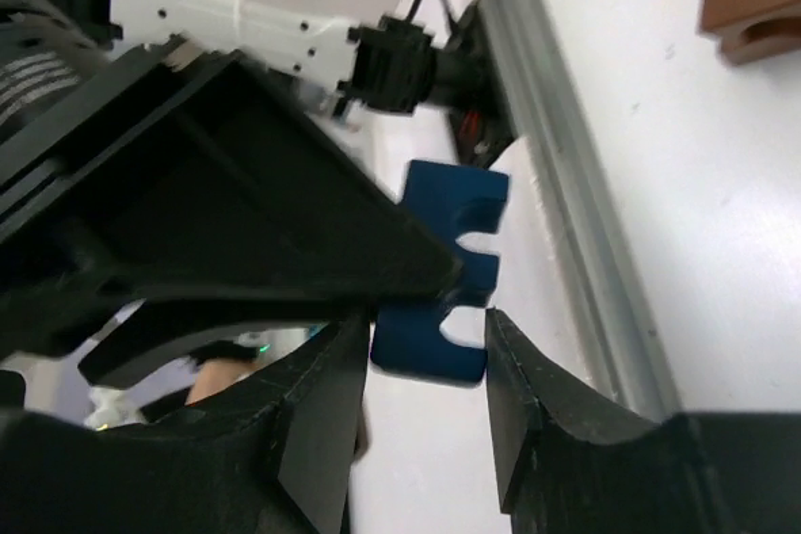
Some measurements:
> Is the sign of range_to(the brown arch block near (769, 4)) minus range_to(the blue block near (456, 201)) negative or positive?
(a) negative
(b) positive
(b)
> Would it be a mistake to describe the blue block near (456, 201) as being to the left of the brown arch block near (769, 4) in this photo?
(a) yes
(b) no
(b)
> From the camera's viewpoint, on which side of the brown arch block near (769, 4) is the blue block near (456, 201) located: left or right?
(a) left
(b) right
(a)
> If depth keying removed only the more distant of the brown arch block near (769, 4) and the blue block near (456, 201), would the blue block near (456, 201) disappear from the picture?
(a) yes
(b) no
(b)
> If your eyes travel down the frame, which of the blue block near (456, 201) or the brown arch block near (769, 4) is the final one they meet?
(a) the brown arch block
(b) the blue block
(b)
